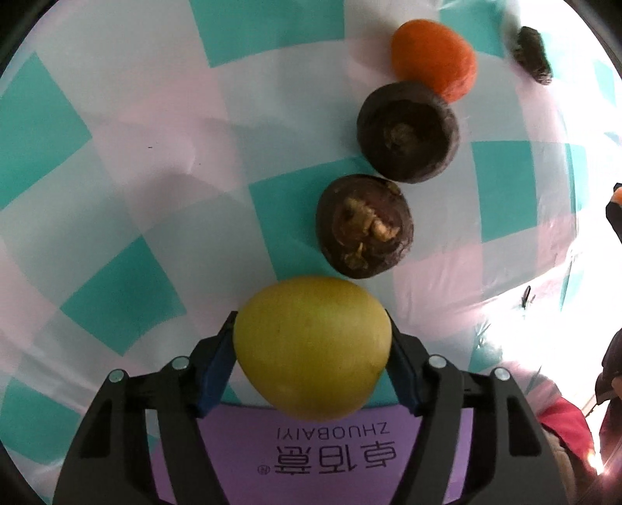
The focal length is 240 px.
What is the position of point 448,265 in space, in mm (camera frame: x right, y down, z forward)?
(87, 6, 132)

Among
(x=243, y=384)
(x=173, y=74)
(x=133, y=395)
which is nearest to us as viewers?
(x=133, y=395)

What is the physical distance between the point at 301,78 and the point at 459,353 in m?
0.216

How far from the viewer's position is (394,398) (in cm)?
17.0

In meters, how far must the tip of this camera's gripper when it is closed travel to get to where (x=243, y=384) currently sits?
0.089

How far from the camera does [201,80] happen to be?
88mm

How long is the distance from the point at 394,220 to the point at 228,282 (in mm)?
91

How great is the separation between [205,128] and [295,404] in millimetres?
132

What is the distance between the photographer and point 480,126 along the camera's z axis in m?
0.100

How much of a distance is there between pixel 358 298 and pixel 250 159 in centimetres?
8.0

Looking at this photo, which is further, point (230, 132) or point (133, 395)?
point (230, 132)

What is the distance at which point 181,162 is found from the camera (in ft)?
0.342

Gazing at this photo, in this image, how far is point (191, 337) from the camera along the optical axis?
0.467 feet

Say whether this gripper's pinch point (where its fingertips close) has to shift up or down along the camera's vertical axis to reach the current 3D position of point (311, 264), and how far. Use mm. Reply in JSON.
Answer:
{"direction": "up", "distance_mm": 31}

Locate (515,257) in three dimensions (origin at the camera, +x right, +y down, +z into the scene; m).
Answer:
(0.153, 0.001, 0.130)

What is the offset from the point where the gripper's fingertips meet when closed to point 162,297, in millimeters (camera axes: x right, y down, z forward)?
(-94, -8, 1)

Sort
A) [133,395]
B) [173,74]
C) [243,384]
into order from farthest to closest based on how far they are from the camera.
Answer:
[243,384]
[173,74]
[133,395]

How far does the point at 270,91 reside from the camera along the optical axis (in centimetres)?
9.2

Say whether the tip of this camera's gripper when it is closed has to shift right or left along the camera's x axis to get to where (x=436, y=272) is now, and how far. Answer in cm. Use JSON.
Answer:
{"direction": "right", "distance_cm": 7.8}

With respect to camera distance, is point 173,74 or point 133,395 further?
point 173,74

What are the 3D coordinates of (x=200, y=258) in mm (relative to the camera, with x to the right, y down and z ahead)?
(-61, 1, 123)

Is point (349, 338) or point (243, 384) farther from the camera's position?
point (243, 384)

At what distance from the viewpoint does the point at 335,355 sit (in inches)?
3.20

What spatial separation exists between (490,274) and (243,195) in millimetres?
168

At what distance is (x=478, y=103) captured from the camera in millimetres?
91

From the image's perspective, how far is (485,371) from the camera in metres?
0.168

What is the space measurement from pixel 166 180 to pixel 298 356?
0.355ft
